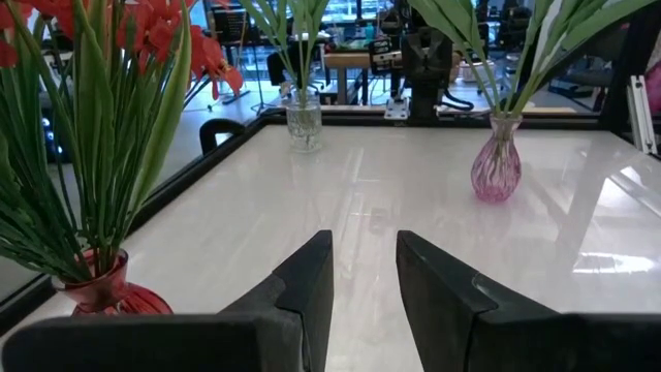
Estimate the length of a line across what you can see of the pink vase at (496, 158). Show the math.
True size ~ 10.9 cm
Endpoints: (496, 118), (496, 202)
Apparent size = 202 - 118 = 84 px
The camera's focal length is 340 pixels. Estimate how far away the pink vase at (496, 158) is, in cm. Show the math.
Depth = focal length * true size / apparent size = 340 * 10.9 / 84 = 44.1 cm
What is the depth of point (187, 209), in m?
0.459
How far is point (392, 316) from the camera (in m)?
0.284
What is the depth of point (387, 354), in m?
0.253
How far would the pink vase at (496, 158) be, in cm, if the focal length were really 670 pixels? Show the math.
Depth = focal length * true size / apparent size = 670 * 10.9 / 84 = 86.9 cm
